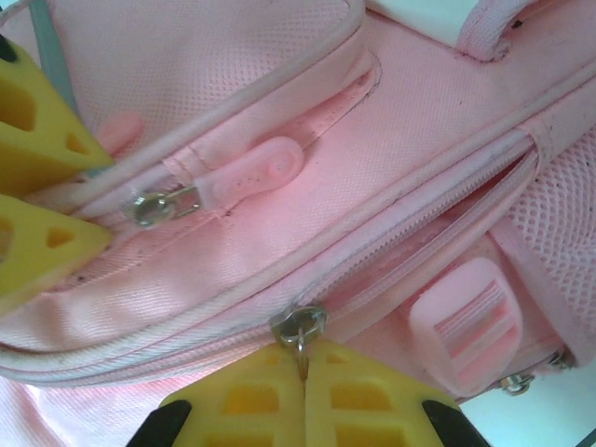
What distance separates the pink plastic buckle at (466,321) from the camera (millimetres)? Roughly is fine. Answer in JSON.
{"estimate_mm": 101}

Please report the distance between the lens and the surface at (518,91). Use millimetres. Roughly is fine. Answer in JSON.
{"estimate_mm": 107}

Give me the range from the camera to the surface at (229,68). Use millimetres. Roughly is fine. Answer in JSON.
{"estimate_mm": 112}

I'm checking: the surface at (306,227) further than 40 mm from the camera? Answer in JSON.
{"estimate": true}

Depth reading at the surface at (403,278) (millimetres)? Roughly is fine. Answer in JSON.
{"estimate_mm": 97}

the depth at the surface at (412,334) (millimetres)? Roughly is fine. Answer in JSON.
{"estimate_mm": 106}

